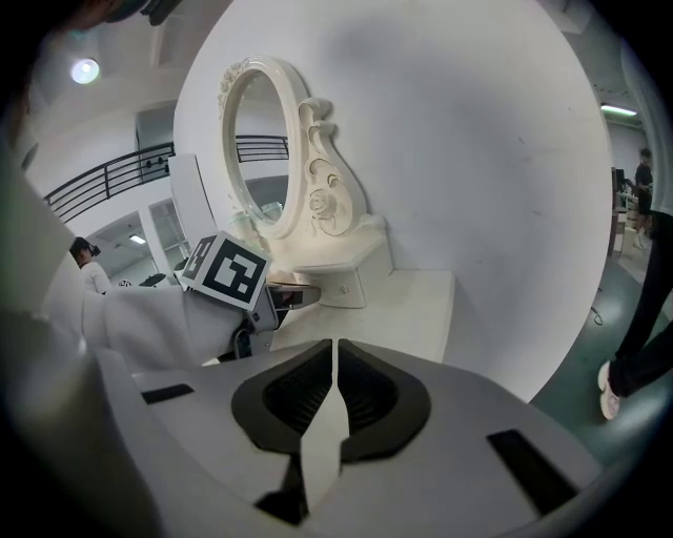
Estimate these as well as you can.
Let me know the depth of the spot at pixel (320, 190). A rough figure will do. Roughly 328mm.
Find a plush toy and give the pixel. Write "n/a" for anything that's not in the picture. n/a
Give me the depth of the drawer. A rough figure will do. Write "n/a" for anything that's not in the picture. 255mm, roughly.
